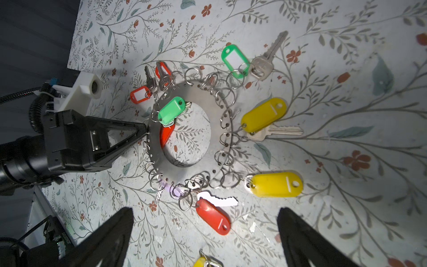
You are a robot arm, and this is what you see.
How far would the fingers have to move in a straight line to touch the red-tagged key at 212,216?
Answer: About 10 cm
